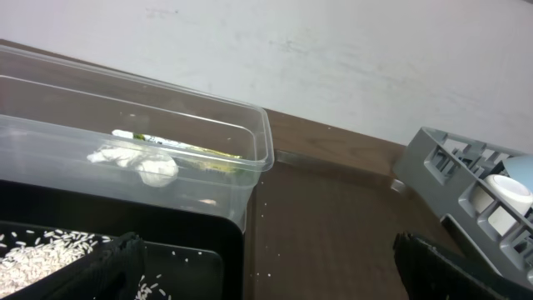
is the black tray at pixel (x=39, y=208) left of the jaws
Yes.
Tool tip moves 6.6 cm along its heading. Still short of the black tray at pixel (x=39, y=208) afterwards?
Yes.
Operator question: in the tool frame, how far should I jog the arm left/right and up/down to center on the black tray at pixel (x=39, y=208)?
20.3 cm left, 7.9 cm down.
